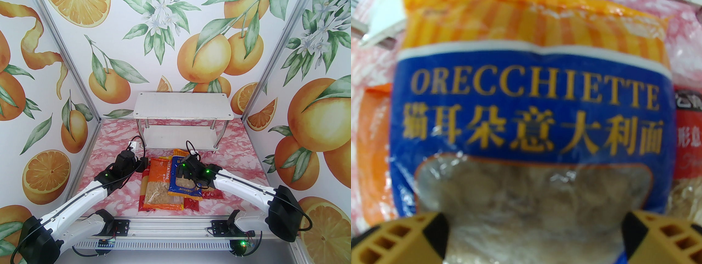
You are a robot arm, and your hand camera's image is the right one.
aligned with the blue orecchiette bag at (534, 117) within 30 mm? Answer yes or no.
No
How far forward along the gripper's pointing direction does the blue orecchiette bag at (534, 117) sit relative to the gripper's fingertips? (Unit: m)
Around 0.021 m
